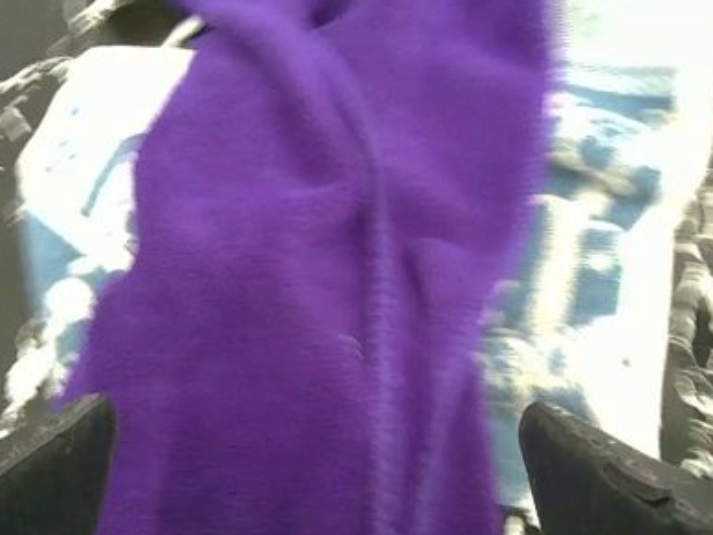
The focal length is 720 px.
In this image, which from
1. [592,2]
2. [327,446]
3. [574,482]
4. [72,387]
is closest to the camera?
[574,482]

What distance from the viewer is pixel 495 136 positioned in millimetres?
246

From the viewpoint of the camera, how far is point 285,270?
181mm

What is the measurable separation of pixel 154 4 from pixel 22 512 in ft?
0.932

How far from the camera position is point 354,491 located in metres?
0.166

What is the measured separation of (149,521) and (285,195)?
9.4cm

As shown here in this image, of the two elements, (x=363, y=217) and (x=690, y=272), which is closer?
(x=363, y=217)

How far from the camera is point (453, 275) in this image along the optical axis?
203 millimetres

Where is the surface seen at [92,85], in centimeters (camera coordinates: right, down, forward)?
(-11.3, -7.7, 30.7)

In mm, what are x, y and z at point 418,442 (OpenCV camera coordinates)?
(15, 43, 171)

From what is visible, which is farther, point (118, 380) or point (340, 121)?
point (340, 121)

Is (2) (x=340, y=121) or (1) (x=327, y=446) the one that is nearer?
(1) (x=327, y=446)

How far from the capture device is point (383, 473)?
0.541 ft

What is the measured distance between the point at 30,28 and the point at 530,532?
0.998ft

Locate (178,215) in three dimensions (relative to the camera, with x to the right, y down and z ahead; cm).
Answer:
(-4.8, -1.4, 19.3)

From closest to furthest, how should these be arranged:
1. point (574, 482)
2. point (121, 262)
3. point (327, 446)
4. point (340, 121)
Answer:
point (574, 482) → point (327, 446) → point (340, 121) → point (121, 262)

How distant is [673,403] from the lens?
0.769 feet

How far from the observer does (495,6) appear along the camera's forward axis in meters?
0.273

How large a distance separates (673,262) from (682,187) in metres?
0.031

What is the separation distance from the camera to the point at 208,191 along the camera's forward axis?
20.1 cm

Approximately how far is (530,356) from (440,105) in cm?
9.4

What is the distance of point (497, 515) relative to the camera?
0.568 feet

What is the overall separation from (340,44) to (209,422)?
147 mm
